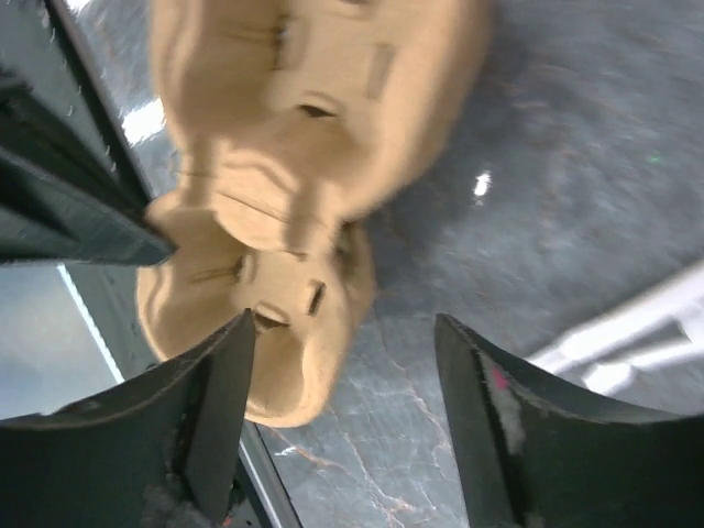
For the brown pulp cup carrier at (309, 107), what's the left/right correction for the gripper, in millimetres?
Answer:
Probably 14 mm to the left.
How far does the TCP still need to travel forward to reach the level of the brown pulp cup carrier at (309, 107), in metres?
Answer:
0.079 m.
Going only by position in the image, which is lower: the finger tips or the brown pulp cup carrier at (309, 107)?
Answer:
In the image, the finger tips appear lower than the brown pulp cup carrier at (309, 107).
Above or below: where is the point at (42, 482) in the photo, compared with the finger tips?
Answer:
The point at (42, 482) appears below the finger tips in the photo.
